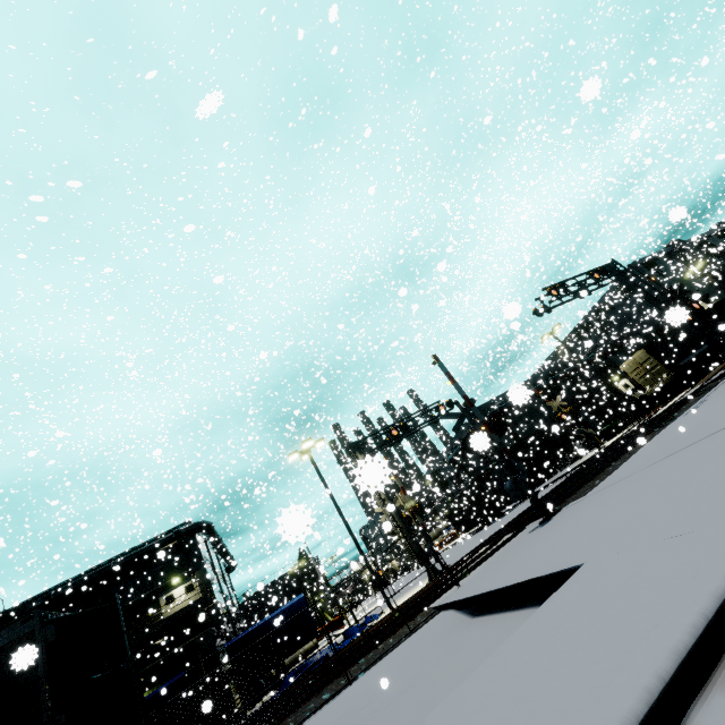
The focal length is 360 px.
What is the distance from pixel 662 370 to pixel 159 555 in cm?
3447

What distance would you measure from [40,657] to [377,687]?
6709mm

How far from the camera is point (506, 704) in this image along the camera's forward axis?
3277 millimetres

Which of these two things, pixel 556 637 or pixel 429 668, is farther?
pixel 429 668

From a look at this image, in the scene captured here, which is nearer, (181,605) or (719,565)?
(719,565)

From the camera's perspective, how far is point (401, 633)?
1094cm

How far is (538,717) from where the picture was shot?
2795 mm

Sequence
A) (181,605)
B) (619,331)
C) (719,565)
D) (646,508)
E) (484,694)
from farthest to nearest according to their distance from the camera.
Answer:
(619,331) > (181,605) > (646,508) > (484,694) > (719,565)

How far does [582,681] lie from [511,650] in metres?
1.72

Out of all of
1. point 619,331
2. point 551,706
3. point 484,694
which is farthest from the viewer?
point 619,331

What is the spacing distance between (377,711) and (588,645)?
6250 mm

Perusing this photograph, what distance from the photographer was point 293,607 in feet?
59.1

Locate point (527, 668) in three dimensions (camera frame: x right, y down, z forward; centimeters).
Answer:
(165, 307, 364)

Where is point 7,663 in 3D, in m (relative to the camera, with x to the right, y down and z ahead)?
(-4.44, 3.76, 4.53)

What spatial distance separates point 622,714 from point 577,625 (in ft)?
5.85

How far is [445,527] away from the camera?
76250 mm

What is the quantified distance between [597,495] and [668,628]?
8997 millimetres

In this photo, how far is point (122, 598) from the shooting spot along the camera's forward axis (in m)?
30.1

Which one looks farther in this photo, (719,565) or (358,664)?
(358,664)

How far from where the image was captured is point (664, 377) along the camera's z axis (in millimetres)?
27844

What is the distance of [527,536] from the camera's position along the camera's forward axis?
39.2ft

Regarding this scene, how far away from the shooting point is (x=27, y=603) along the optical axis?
28.9 meters

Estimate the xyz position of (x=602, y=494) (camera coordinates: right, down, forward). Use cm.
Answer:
(659, 363, 998)
